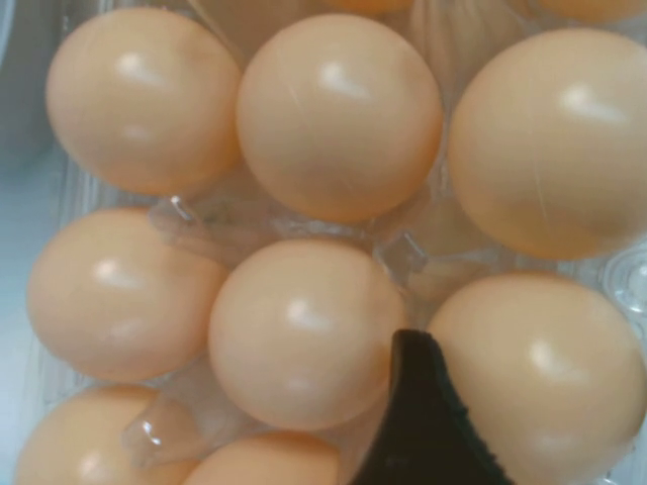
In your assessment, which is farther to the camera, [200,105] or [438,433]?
[200,105]

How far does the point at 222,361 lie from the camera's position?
13.1cm

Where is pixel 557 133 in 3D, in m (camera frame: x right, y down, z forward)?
(0.040, -0.020, 0.108)

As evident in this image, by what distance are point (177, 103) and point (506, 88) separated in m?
0.067

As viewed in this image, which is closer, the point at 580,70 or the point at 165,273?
the point at 580,70

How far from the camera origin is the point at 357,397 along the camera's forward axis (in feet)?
0.414

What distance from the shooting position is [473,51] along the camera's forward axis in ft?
0.448

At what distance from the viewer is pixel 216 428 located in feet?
0.498

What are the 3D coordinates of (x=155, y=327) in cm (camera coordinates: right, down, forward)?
(-3.8, 1.8, 13.8)

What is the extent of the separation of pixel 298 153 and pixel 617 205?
2.36 inches

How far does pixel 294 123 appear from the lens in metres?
0.122

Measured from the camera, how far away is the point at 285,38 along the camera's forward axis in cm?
12.8

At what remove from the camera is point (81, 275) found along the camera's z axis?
0.138 m

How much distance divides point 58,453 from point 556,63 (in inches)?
5.38

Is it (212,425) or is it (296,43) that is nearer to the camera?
(296,43)

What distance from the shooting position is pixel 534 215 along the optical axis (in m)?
0.115

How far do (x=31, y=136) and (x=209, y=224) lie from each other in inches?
2.99
